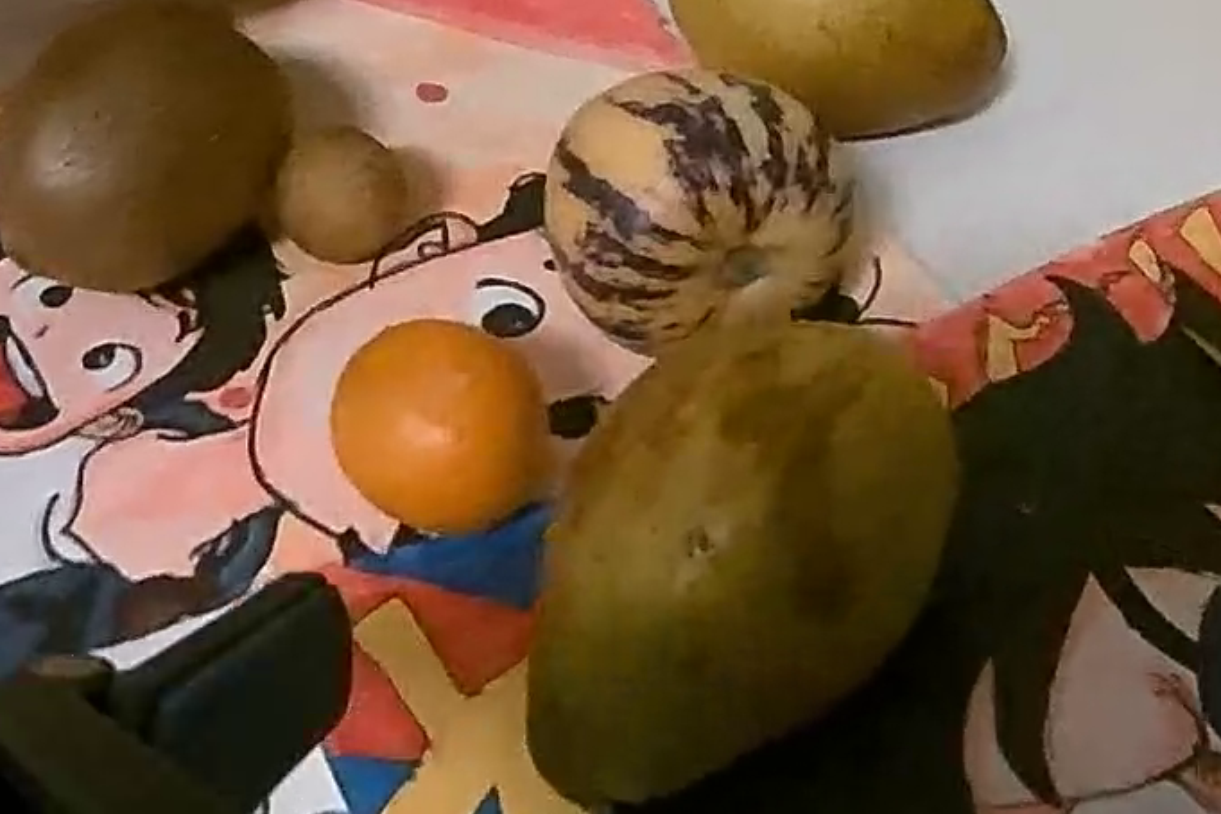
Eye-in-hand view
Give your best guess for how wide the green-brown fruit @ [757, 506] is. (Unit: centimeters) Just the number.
4.9
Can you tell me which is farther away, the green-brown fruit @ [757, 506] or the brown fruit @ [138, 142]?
brown fruit
